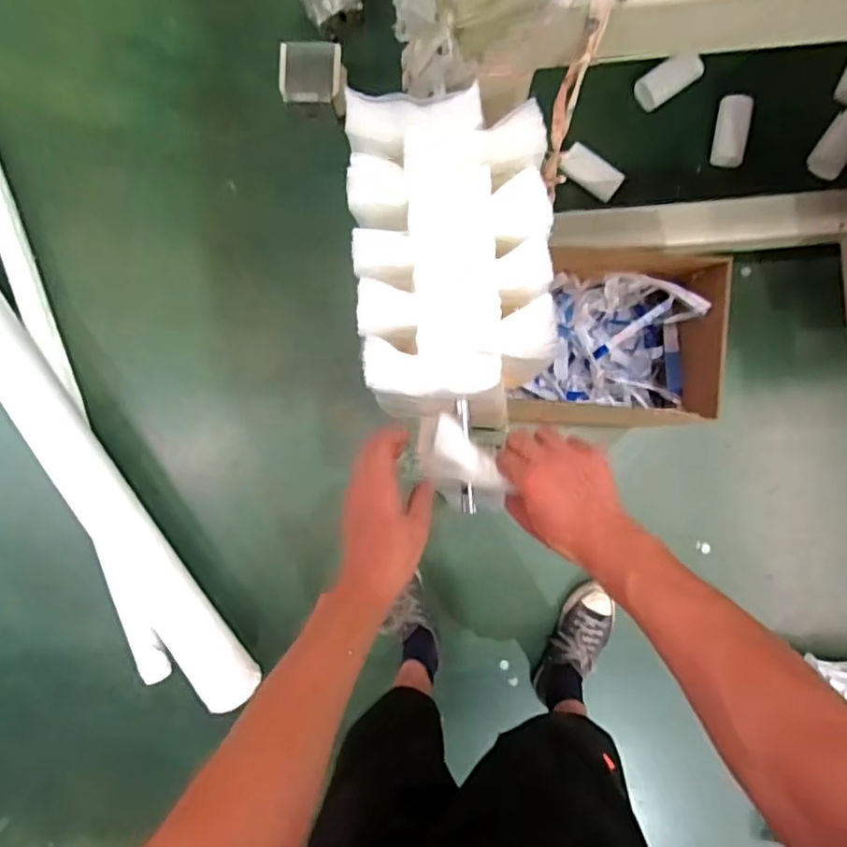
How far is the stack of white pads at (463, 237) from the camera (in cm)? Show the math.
Endpoints: (474, 84), (485, 428)
Actual size: about 30.8 cm
Size in pixels = sqrt((485 - 474)^2 + (428 - 84)^2) = 344 px
Focal length: about 610 px
Depth = focal length * actual size / size in pixels = 610 * 30.8 / 344 = 54.6 cm
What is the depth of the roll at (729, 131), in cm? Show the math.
Endpoints: (738, 93), (725, 168)
Actual size: about 16.4 cm
Size in pixels = sqrt((738 - 725)^2 + (168 - 93)^2) = 76 px
Depth = focal length * actual size / size in pixels = 610 * 16.4 / 76 = 131.6 cm
